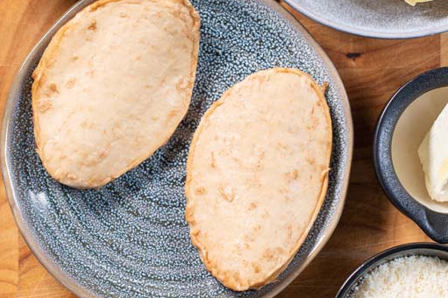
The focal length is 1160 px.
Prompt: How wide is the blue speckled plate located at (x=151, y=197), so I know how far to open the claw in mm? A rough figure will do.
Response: 211

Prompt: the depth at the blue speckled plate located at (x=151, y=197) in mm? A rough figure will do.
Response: 705

